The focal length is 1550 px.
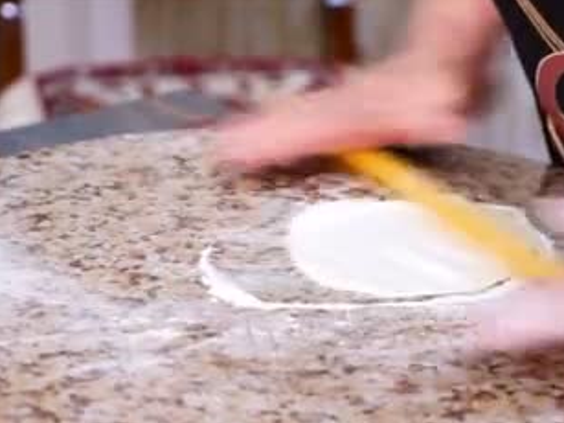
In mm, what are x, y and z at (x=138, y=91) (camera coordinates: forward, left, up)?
(1869, 171, 144)

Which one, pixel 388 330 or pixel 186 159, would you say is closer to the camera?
pixel 388 330

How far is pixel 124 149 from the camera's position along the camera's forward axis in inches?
36.5

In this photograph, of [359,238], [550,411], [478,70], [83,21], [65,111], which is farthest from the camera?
[83,21]

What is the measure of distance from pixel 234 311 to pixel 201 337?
30 mm

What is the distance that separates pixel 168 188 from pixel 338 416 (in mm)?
273

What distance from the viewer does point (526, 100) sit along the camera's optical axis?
2109 mm

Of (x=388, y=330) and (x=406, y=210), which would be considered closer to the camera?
(x=388, y=330)

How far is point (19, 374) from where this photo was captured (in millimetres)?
662

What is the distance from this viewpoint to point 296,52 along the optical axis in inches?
97.0

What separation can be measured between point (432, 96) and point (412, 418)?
34 cm

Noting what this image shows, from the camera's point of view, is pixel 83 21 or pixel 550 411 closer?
pixel 550 411

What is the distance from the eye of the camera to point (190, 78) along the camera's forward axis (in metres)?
1.94

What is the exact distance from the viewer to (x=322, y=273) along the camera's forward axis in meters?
0.76

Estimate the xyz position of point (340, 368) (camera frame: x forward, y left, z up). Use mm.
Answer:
(667, -25, -68)

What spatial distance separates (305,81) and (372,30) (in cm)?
64

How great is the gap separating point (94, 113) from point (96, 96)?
683 mm

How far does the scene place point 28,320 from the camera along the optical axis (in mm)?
707

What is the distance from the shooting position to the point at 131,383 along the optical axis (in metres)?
0.65

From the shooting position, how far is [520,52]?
897 millimetres

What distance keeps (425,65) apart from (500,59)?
0.08 metres

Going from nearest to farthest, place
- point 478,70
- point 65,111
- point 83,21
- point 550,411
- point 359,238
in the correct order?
point 550,411, point 359,238, point 478,70, point 65,111, point 83,21

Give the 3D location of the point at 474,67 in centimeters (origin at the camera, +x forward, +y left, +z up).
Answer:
(97, -12, 9)
